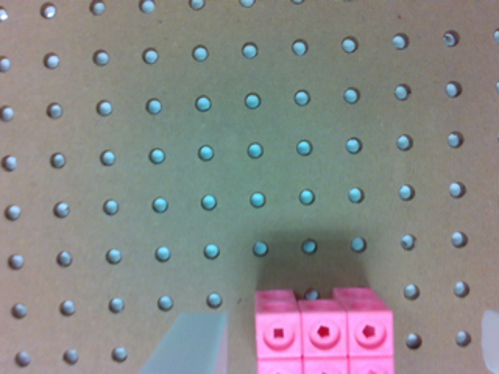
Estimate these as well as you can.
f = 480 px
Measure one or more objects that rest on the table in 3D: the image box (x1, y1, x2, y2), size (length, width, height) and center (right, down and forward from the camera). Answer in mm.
- pink plastic block: [256, 290, 301, 358]; [21, 19, 41]; [13, 62, 227] mm
- pink plastic block: [298, 299, 348, 358]; [20, 20, 40]; [32, 62, 227] mm
- pink plastic block: [334, 288, 395, 357]; [21, 20, 39]; [52, 61, 227] mm

